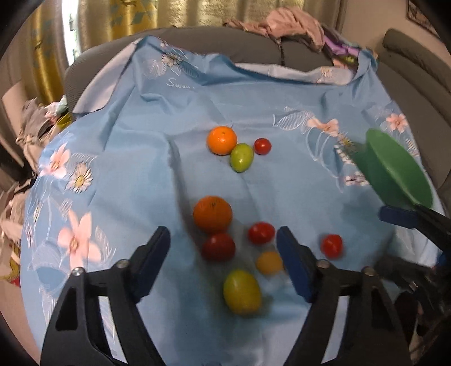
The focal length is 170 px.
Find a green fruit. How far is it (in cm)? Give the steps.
Location: (241, 155)
Edge pixels: (234, 169), (249, 145)
Span in the image = sqrt((249 - 234)**2 + (169 - 145)**2) = 28 px
Physical span ~ 3.6 cm
Depth = focal length * physical span / span in the image = 170 * 3.6 / 28 = 21.9 cm
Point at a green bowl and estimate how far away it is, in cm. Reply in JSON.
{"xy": [373, 156], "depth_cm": 17.4}
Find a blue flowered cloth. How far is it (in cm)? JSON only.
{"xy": [132, 168], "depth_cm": 19.9}
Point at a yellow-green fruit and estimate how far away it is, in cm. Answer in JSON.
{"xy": [241, 288], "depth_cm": 11.6}
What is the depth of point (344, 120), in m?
0.395
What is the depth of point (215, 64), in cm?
40.2
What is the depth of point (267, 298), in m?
0.137
